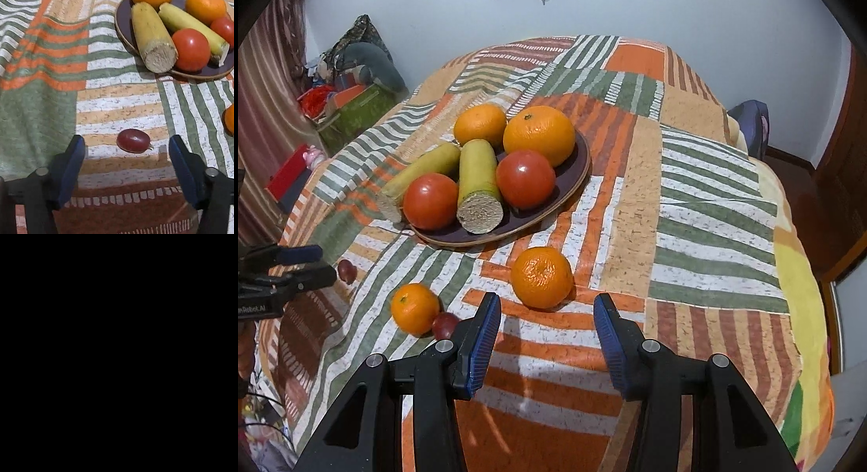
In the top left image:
1. Which object has the greater depth, the dark red grape at (x=134, y=141) or the dark plate at (x=124, y=26)? Use a full sentence.
Ranking the dark red grape at (x=134, y=141) and the dark plate at (x=124, y=26) by depth, the farther comes out as the dark plate.
2. Hey, how wide's the dark red grape at (x=134, y=141) (mm)? Use a full sentence.
In reality, the dark red grape at (x=134, y=141) is 28 mm wide.
3. I want to know how far the dark plate at (x=124, y=26) is from the dark red grape at (x=134, y=141). Measure in mm. Use a full sentence.
The straight-line distance between the dark plate at (x=124, y=26) and the dark red grape at (x=134, y=141) is 146 mm.
